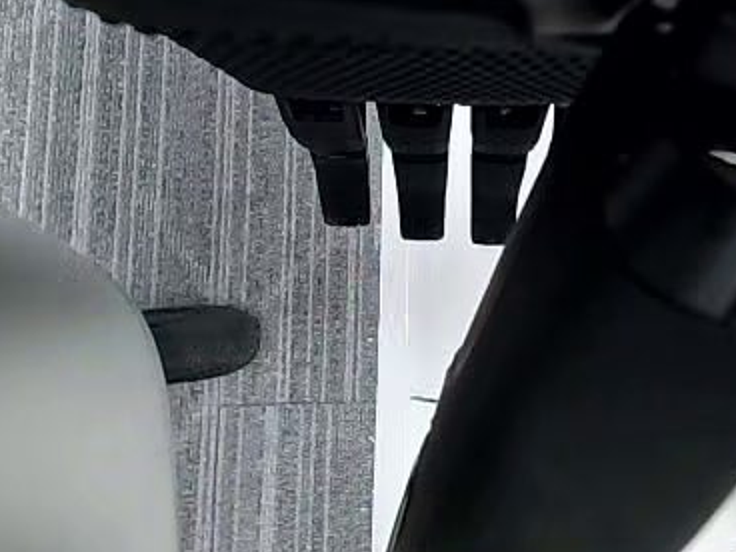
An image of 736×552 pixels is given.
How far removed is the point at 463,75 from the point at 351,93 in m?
0.018

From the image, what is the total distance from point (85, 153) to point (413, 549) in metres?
0.607

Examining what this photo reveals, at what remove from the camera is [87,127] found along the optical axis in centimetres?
59.8

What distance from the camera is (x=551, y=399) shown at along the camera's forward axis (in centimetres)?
4.5

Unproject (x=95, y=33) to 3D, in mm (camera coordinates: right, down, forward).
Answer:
(-249, -226, 609)

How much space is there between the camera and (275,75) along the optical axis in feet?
0.255

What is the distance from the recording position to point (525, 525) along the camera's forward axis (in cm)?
5.3

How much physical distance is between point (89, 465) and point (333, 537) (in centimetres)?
49.3

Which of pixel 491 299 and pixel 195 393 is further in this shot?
pixel 195 393

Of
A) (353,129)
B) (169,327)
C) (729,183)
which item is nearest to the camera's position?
(729,183)

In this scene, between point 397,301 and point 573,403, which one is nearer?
point 573,403

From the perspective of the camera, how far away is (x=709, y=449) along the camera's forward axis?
4.5 cm

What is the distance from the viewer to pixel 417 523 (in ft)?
0.200

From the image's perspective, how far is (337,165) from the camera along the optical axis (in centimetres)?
14.0

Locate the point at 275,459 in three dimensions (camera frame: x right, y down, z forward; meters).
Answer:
(-0.088, 0.178, 0.603)

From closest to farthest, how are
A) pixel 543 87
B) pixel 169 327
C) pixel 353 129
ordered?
pixel 543 87 → pixel 353 129 → pixel 169 327

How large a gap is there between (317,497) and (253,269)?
0.235m

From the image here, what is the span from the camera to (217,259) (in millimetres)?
610

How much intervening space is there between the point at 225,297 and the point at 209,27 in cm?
55.8

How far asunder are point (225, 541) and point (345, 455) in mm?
130

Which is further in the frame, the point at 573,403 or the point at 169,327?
the point at 169,327

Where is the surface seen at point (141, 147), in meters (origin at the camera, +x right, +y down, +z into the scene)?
(-0.208, -0.121, 0.606)

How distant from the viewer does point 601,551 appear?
0.053 metres
